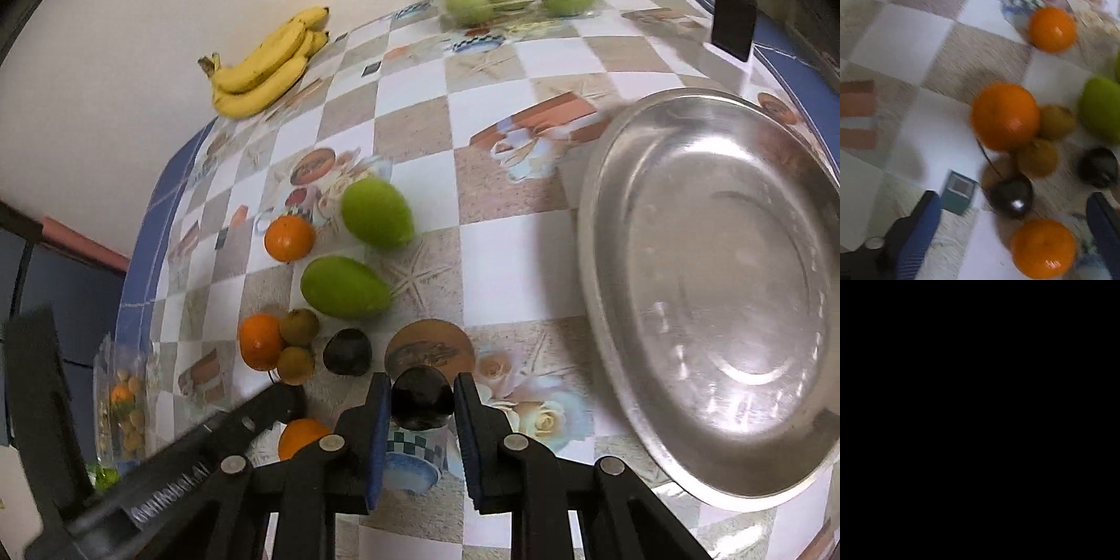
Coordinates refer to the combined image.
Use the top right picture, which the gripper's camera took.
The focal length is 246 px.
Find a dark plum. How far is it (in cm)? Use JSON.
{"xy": [1012, 199], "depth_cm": 13.6}
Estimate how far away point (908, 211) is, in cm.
13.9
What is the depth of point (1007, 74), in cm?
17.4
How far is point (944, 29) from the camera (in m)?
0.173
